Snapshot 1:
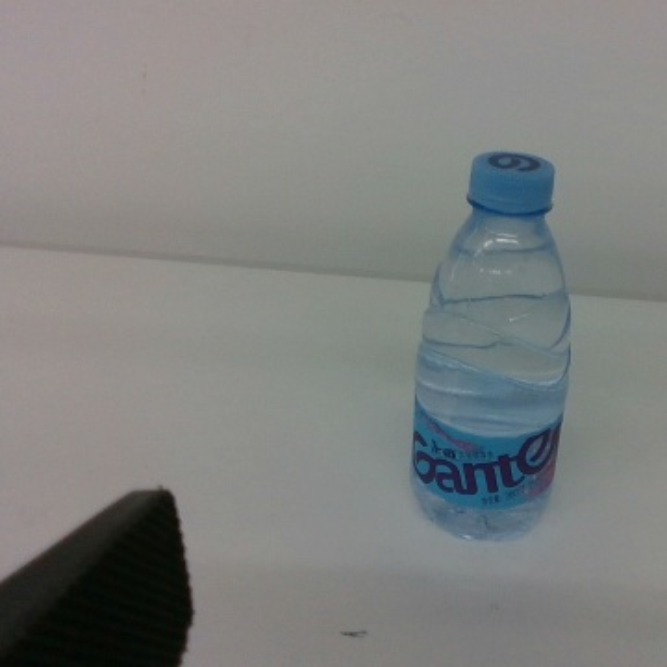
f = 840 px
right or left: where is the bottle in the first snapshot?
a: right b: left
a
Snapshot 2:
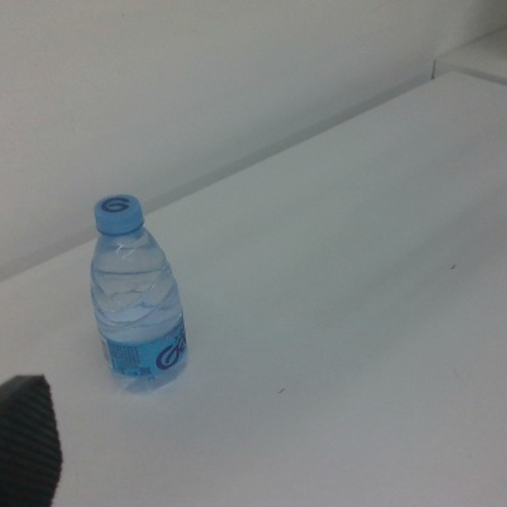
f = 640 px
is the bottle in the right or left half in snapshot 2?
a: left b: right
a
